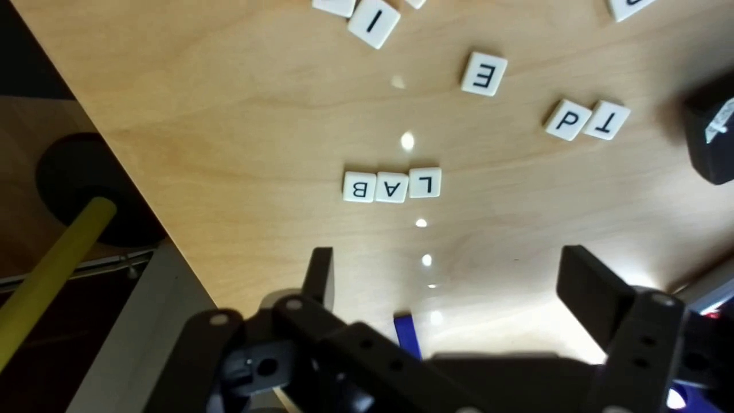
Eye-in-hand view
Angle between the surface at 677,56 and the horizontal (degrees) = 0
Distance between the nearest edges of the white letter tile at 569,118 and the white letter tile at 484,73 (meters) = 0.04
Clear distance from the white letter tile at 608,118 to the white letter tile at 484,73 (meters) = 0.06
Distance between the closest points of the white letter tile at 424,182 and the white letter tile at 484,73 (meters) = 0.05
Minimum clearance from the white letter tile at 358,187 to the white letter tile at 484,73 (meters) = 0.07
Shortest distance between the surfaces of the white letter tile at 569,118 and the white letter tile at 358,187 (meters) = 0.10
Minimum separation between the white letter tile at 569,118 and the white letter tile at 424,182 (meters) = 0.06
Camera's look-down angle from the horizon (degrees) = 54
